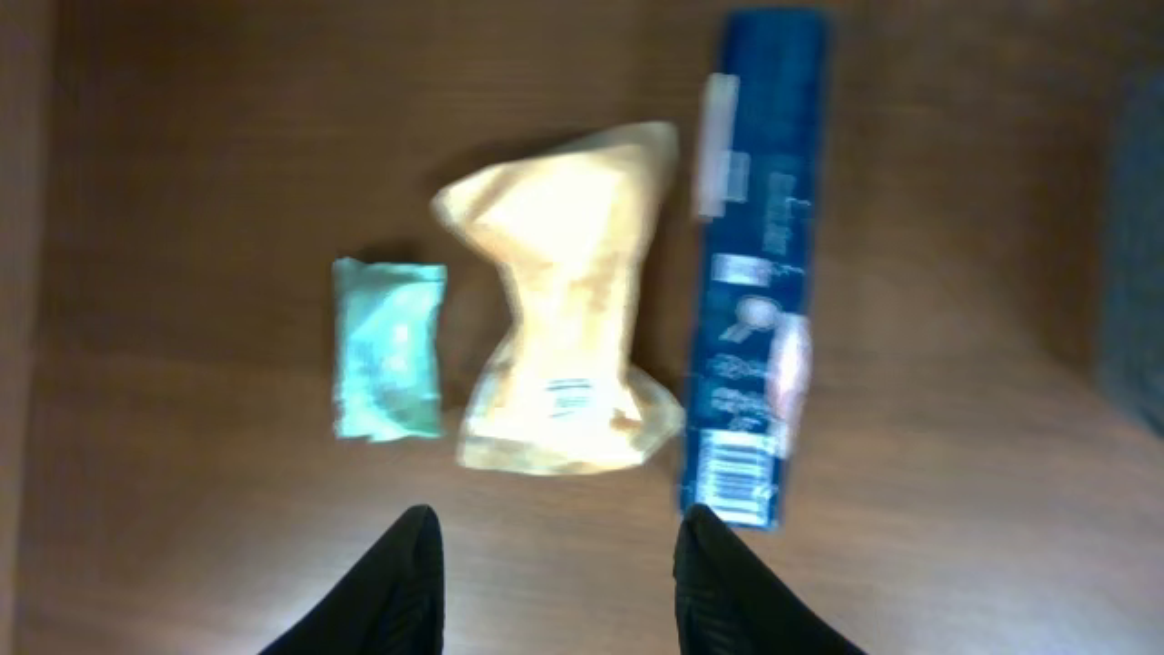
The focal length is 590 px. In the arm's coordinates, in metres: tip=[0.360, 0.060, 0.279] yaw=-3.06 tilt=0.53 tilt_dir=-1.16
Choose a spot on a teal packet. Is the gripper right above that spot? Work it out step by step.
Teal packet: pixel (390, 293)
Going straight down, the gripper lands at: (663, 402)
Gap right in the image ~ -0.168 m
Gap up in the image ~ 0.066 m
Image right, in the arm's axes = (cos(yaw), sin(yaw)) = (cos(-3.06), sin(-3.06)) = (-0.997, -0.082)
Image up, in the arm's axes = (-sin(yaw), cos(yaw)) = (0.082, -0.997)
Move = gap right * image right + gap up * image up = -0.168 * (-0.997, -0.082) + 0.066 * (0.082, -0.997) = (0.173, -0.052) m
Target = tip + move = (0.360, 0.060) + (0.173, -0.052) = (0.533, 0.008) m
Length of the move = sqrt(0.173**2 + (-0.052)**2) = 0.181 m
Lined up (within 0.02 m)? 0.181 >= 0.02, so no
